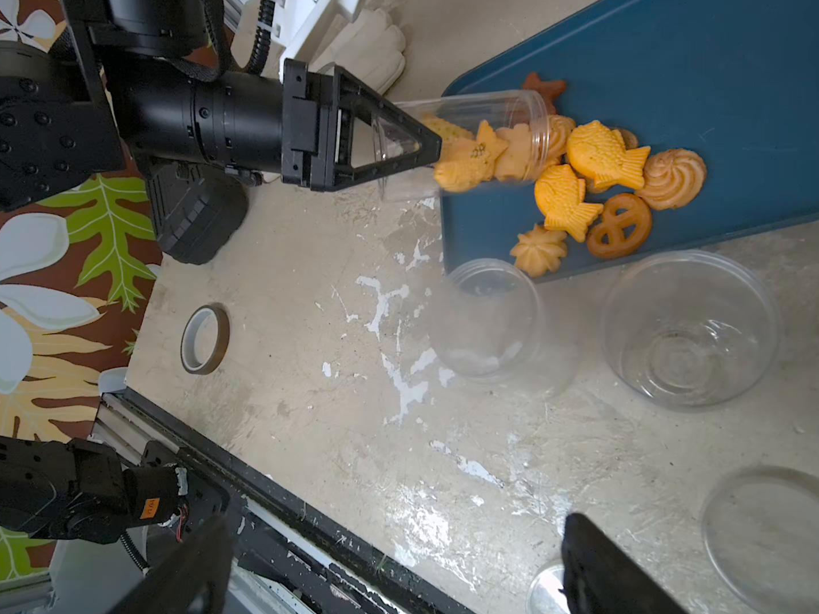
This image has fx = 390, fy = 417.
> Side of the dark blue tray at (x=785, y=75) with respect to the end effector: left or right? Answer in a sentence.
To reach the dark blue tray, the hand has to go right.
> Is the gripper going to be short of the dark blue tray even after moving 60 centimetres in the direction it points? Answer yes or no.
No
